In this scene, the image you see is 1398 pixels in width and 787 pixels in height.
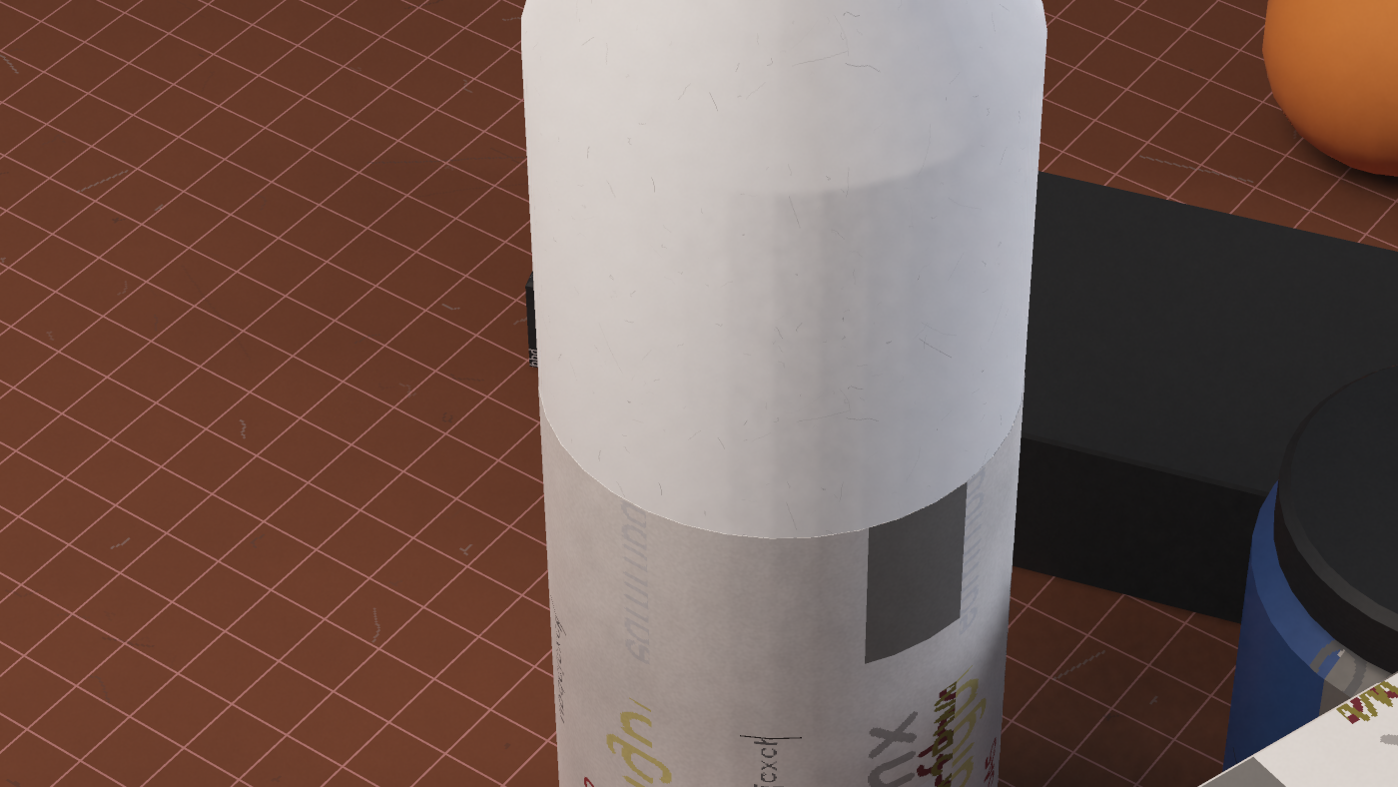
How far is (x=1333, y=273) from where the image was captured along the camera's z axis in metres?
0.872

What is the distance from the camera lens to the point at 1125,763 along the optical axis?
0.818 m

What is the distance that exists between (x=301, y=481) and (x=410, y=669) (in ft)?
0.220

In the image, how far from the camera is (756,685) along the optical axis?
26.62 inches

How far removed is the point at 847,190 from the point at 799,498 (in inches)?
2.67

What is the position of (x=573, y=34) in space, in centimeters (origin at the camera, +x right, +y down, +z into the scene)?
(-2.0, -5.8, 61.1)

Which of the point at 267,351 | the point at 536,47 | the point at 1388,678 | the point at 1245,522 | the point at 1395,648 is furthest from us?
the point at 267,351

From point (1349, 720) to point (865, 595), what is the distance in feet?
0.398

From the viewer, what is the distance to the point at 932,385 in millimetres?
637

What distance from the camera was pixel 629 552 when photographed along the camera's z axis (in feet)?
2.186

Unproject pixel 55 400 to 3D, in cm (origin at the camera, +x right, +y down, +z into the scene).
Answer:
(-15.5, 0.2, 90.7)

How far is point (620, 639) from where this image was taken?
0.684 metres

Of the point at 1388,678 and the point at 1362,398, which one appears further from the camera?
the point at 1362,398

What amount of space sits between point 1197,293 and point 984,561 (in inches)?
8.02

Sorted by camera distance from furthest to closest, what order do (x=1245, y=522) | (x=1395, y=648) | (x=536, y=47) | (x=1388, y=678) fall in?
(x=1245, y=522)
(x=1395, y=648)
(x=536, y=47)
(x=1388, y=678)

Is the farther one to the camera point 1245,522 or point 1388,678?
point 1245,522

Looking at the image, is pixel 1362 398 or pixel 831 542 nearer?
pixel 831 542

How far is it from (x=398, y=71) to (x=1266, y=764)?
49.2cm

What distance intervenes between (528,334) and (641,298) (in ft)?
0.935

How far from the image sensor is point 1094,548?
0.848m

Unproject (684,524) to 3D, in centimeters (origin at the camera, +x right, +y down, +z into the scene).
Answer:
(-0.3, 2.3, 65.3)

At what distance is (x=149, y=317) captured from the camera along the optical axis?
0.929m

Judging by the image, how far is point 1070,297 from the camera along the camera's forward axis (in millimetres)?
867
